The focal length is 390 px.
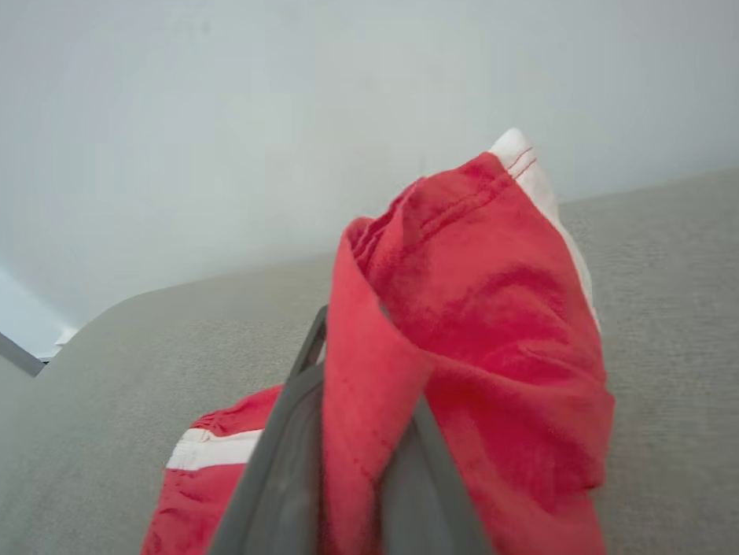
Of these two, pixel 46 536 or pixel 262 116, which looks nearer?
pixel 46 536

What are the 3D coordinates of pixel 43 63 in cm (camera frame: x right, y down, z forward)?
(-45.6, -30.0, 53.1)

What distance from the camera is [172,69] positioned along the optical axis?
498 mm

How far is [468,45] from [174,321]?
0.472 m

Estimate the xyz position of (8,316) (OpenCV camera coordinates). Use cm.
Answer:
(-99.0, 10.6, 100.1)

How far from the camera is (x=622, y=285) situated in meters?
0.230

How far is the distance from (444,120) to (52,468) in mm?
556

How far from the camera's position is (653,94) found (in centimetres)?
39.4

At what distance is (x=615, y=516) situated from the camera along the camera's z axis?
143 millimetres

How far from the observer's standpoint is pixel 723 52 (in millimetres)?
359

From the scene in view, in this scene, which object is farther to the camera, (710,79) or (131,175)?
(131,175)

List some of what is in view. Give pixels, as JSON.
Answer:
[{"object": "red cloth", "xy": [468, 322]}]

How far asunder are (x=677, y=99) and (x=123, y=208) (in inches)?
31.21

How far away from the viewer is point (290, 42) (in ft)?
1.469

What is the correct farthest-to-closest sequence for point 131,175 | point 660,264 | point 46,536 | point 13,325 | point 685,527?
point 13,325, point 131,175, point 46,536, point 660,264, point 685,527

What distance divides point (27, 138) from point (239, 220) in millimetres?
381

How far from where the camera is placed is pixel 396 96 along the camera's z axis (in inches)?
17.94

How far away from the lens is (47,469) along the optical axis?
0.352 m
